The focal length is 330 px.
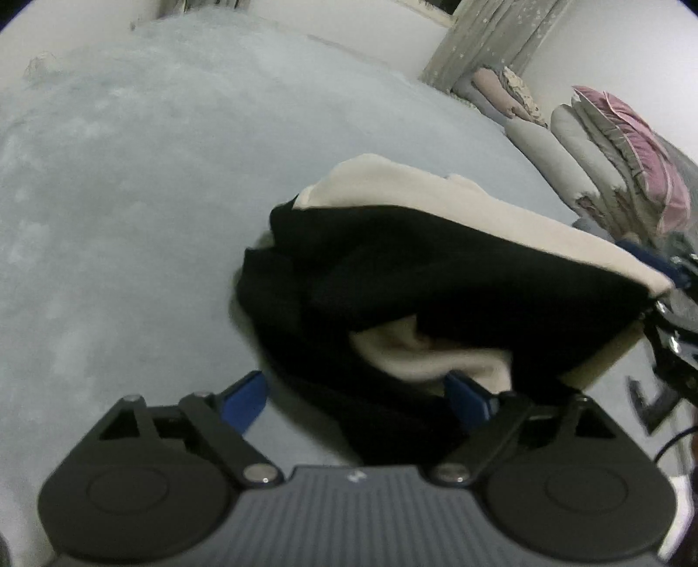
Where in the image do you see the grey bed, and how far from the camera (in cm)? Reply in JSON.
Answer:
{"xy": [131, 196], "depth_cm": 18.1}

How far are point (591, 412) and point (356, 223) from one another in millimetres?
133

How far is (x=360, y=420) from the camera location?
0.492 feet

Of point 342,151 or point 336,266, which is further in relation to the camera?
point 342,151

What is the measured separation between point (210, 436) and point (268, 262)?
0.124 m

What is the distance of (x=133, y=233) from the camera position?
16.5 cm

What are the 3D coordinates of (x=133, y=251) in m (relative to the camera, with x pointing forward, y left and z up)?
(0.158, 0.133, 0.030)

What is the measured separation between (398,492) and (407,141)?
0.538 metres

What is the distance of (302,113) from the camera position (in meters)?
0.396

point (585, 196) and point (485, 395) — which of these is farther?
point (585, 196)

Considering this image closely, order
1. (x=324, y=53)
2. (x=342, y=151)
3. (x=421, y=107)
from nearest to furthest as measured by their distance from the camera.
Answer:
(x=342, y=151) < (x=421, y=107) < (x=324, y=53)

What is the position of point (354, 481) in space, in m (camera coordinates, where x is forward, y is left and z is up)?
(0.058, 0.001, -0.036)

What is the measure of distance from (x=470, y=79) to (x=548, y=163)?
1494 millimetres

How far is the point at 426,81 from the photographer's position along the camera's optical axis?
6.806 feet

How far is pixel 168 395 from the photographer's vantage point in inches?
4.87

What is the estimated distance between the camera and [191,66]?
399 mm

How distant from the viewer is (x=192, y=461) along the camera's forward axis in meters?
0.059

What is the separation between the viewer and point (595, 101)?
870 millimetres
